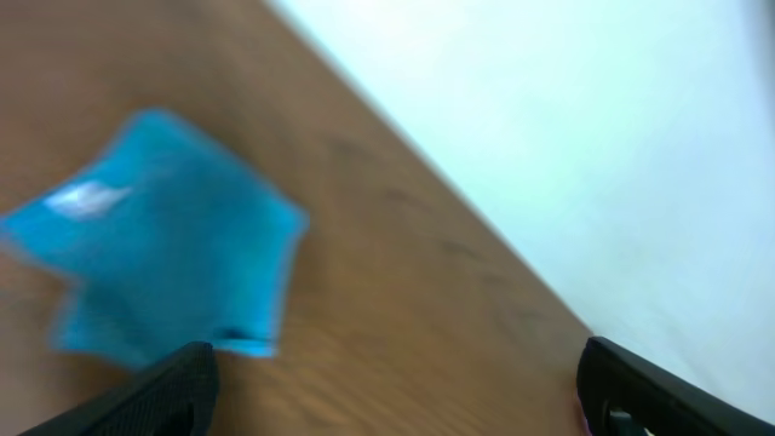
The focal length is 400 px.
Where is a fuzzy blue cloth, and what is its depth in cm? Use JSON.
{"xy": [167, 230], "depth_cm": 29.0}
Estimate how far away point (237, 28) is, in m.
0.396
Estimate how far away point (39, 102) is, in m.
0.255
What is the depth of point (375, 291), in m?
0.427
